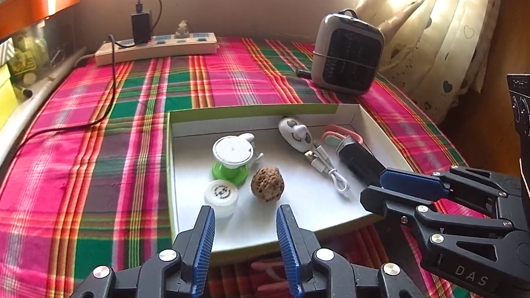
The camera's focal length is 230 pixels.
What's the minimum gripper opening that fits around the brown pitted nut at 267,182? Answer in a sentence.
Width-wise, the brown pitted nut at 267,182 comes in at 2.7 cm.

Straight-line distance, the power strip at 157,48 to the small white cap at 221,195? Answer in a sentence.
The straight-line distance between the power strip at 157,48 and the small white cap at 221,195 is 35.0 cm.

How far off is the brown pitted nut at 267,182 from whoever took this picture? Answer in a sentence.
Relative to the camera, the brown pitted nut at 267,182 sits at a depth of 17.7 cm.

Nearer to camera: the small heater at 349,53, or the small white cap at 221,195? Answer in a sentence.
Depth-wise, of the small heater at 349,53 and the small white cap at 221,195, the nearer is the small white cap.

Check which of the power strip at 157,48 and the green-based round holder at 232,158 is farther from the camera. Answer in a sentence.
Of the power strip at 157,48 and the green-based round holder at 232,158, the more remote from the camera is the power strip.

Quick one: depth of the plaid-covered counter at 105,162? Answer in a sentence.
Measured from the camera, the plaid-covered counter at 105,162 is 20.6 cm away.

